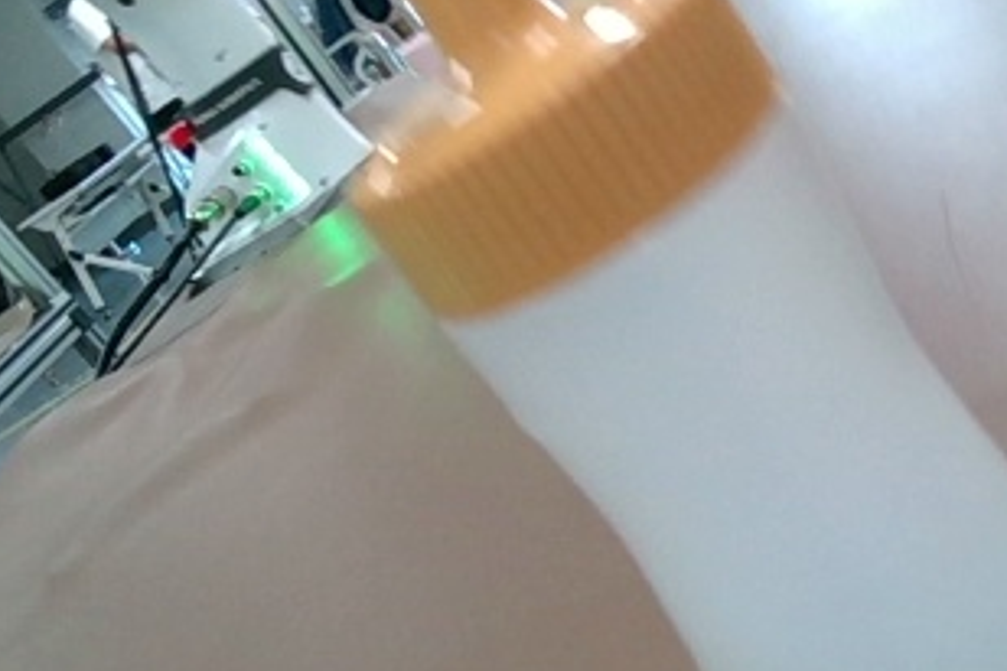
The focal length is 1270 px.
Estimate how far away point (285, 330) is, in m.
0.88
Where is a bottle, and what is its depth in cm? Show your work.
Pixel: (777, 513)
Opposite edges: (569, 473), (874, 268)
Size in pixels = √((874 − 569)² + (473 − 268)²) = 367 px
True size ≈ 4.6 cm
Depth = focal length × true size / size in pixels = 1270 × 4.6 / 367 = 15.9 cm
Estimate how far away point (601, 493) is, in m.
0.16
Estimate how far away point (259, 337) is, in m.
0.91
